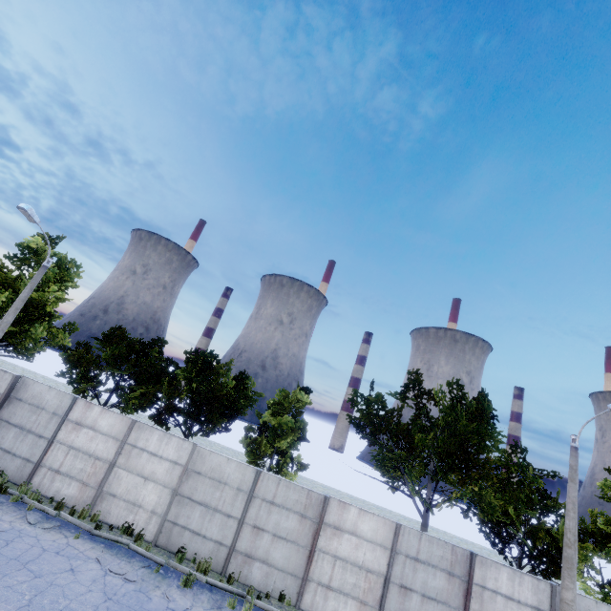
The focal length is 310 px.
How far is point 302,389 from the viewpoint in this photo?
742 inches

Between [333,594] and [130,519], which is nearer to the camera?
[333,594]

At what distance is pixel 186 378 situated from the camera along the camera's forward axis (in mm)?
17812

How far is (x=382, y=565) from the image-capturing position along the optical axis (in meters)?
11.4

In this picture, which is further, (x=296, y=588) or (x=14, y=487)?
(x=14, y=487)

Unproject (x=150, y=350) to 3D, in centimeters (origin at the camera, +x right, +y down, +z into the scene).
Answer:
(-909, 266, 1791)

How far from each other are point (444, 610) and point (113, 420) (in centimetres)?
1475

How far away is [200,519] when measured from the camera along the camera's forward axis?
11.9m

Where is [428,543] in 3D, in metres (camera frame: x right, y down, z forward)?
(4.69, 9.11, 11.69)

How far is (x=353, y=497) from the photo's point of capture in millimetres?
33719

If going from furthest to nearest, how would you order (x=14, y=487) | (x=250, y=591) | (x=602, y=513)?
1. (x=602, y=513)
2. (x=14, y=487)
3. (x=250, y=591)

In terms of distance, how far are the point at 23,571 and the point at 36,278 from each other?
11270mm

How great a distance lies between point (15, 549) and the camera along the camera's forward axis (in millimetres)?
9000

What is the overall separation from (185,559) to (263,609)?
336 cm

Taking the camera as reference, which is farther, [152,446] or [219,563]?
[152,446]

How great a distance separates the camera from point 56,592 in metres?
8.06

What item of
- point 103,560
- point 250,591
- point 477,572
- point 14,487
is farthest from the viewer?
point 14,487

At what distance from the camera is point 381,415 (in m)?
18.4

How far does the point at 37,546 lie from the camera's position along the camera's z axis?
9.43 metres

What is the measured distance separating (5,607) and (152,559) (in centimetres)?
435

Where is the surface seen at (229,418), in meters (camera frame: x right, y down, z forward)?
(-5.15, 7.68, 20.73)

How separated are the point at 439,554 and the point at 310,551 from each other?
4888 millimetres

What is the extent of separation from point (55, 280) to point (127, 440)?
38.8ft
